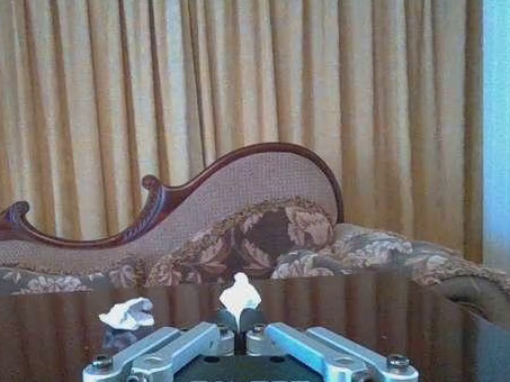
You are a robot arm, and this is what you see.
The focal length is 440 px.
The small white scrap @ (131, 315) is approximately 33 millimetres in width.
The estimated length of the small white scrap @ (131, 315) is 60 millimetres.
